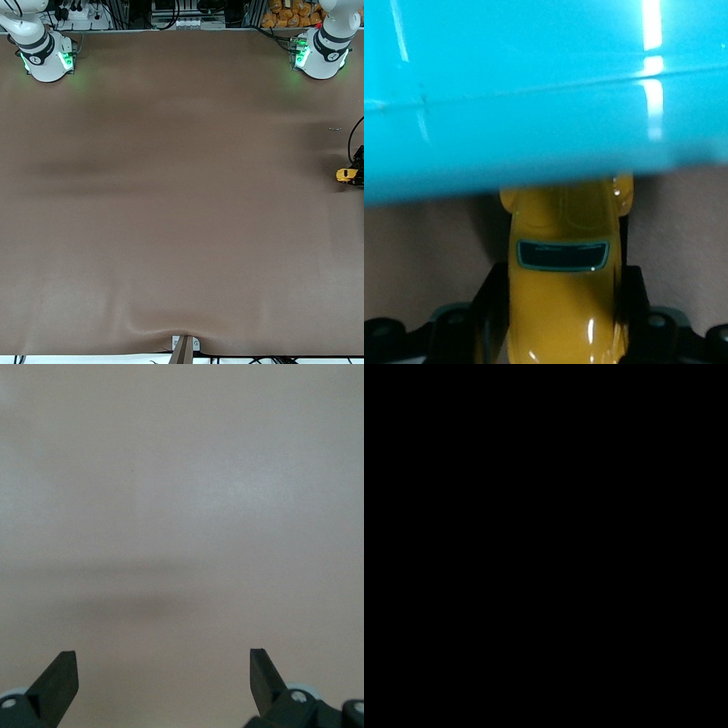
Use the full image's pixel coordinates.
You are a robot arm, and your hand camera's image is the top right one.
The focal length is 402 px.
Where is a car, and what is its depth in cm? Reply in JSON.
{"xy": [564, 300], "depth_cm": 12.3}
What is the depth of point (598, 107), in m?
0.149
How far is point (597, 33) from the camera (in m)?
0.152
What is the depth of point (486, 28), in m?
0.152
